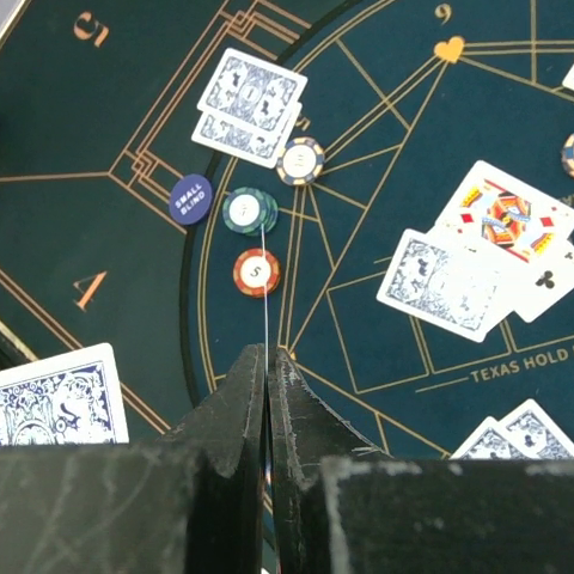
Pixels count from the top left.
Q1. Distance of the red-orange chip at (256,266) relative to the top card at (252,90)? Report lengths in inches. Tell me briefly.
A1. Straight line: 6.5 inches.

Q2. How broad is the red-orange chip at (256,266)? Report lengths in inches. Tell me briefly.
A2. The red-orange chip at (256,266): about 1.6 inches.

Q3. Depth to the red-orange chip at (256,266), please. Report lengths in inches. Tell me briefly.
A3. Close to 17.5 inches.

